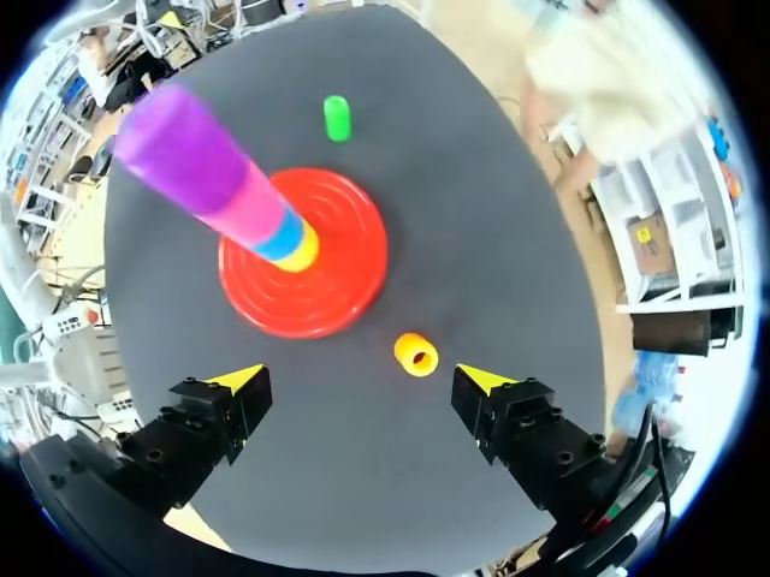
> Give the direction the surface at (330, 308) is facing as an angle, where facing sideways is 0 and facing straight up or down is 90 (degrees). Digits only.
89
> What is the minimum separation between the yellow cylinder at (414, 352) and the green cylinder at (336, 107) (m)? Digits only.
0.22
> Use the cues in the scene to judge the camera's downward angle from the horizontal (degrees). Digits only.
85
